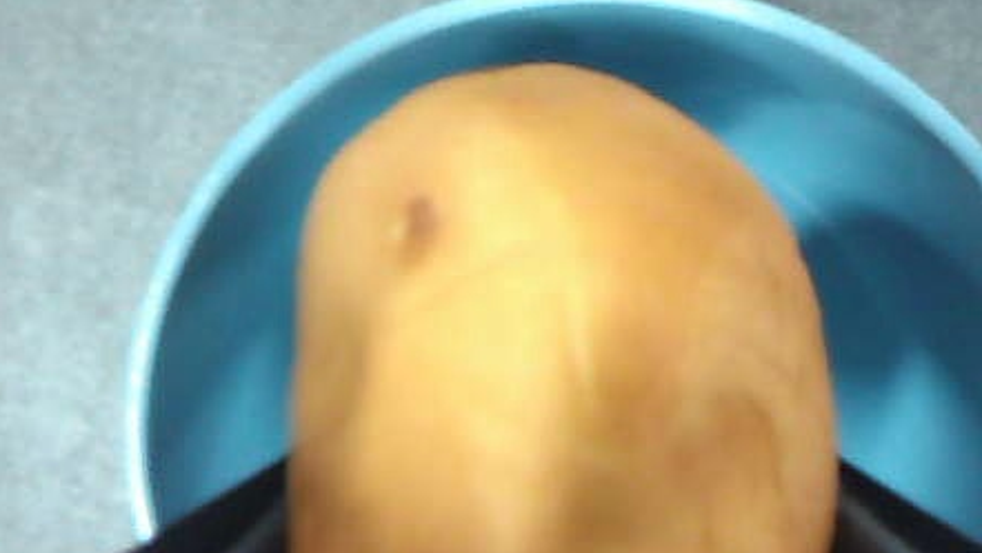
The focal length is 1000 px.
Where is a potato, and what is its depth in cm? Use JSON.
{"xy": [565, 407], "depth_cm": 8.1}
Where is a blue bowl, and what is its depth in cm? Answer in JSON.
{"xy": [949, 318], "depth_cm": 13.8}
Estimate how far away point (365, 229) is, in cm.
9.5
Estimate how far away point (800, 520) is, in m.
0.09
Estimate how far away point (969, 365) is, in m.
0.14
